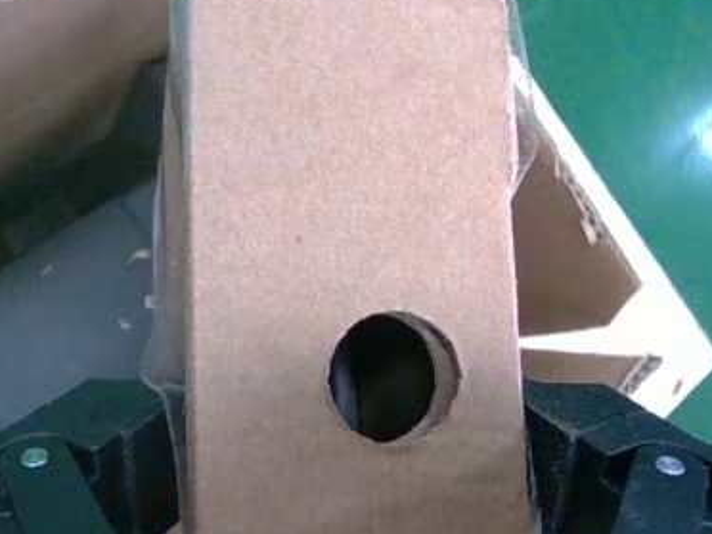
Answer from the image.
### Please report the distance between the lens and the surface at [94, 446]. Round it.
Around 11 cm.

### Depth of the surface at [131, 460] from the viewer? Round it.
Around 12 cm.

### how far away is the surface at [46, 492] from the camera in this shot
Round it.
Around 10 cm.

### Is the surface at [638, 2] farther from the camera than the surface at [513, 527]? Reply YES or NO.
YES.

### Give the depth of the surface at [376, 466] relative to the camera. Round it.
Around 12 cm.

### Q: distance between the surface at [131, 460] and the surface at [46, 492]? Round it.
Around 2 cm.

### What's the depth of the surface at [341, 441] in this frame? Round it.
Around 12 cm.

